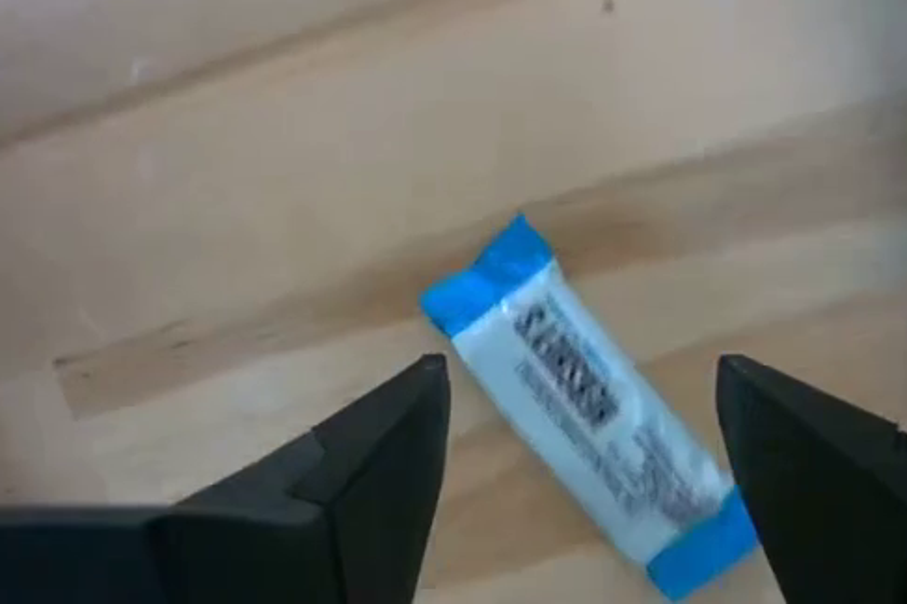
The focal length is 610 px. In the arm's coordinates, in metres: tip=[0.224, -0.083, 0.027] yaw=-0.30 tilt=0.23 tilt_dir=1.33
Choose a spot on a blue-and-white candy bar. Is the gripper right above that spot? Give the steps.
Blue-and-white candy bar: pixel (582, 422)
Going straight down, the gripper lands at: (576, 340)
Offset right in the image ≈ 0.002 m
Offset up in the image ≈ -0.019 m
Image right, in the arm's axes = (cos(yaw), sin(yaw)) = (cos(-0.30), sin(-0.30)) = (0.955, -0.296)
Image up, in the arm's axes = (-sin(yaw), cos(yaw)) = (0.296, 0.955)
Move = offset right × image right + offset up × image up = 0.002 × (0.955, -0.296) + (-0.019) × (0.296, 0.955) = (-0.004, -0.019) m
Target = tip + move = (0.224, -0.083) + (-0.004, -0.019) = (0.220, -0.102) m
Distance to move = √((-0.004)² + (-0.019)²) = 0.019 m
Lined up (within 0.02 m)? 0.019 < 0.02, so yes
